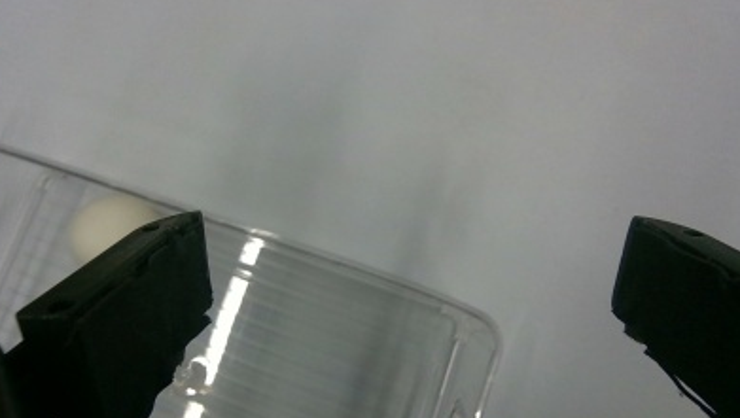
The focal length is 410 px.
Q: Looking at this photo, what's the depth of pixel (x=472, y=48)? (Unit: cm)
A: Approx. 23.0 centimetres
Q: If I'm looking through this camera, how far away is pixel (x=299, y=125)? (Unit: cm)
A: Approx. 23.1 centimetres
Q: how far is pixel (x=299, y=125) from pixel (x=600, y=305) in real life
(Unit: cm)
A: Approx. 18.4 centimetres
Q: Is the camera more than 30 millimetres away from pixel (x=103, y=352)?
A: Yes
